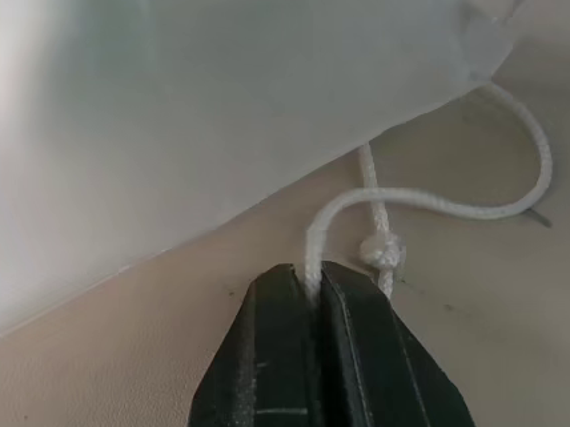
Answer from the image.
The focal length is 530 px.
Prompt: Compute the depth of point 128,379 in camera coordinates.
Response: 9.4 centimetres.

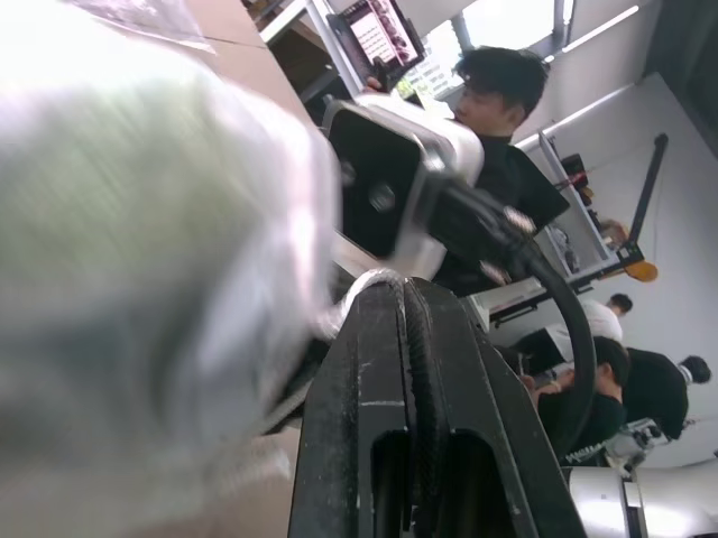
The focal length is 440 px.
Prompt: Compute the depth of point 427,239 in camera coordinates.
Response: 16.1 centimetres.

